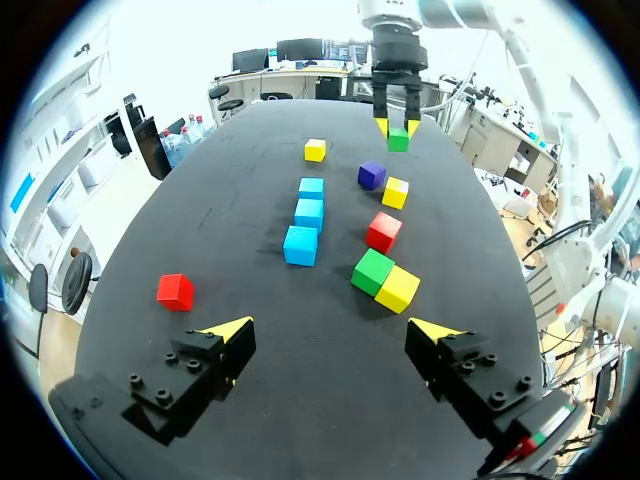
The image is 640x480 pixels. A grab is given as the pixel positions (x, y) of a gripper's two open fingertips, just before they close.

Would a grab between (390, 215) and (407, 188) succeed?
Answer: Yes

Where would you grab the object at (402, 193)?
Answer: [[377, 192], [410, 203]]

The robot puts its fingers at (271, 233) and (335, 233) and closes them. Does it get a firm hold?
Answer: No

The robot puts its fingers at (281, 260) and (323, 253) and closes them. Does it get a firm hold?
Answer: Yes

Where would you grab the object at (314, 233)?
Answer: [[279, 248], [326, 254]]

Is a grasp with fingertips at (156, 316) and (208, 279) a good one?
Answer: Yes

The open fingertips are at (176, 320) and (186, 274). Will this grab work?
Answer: Yes

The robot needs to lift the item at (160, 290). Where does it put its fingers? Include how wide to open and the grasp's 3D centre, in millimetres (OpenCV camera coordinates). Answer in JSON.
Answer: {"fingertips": [[175, 268], [187, 328]], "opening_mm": 80, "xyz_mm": [-165, 57, 185]}

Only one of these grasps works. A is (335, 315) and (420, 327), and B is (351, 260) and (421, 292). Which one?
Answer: B

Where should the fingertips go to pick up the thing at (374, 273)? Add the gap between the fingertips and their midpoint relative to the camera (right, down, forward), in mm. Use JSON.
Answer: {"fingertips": [[342, 275], [420, 288]], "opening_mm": 85, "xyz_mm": [55, 40, 211]}

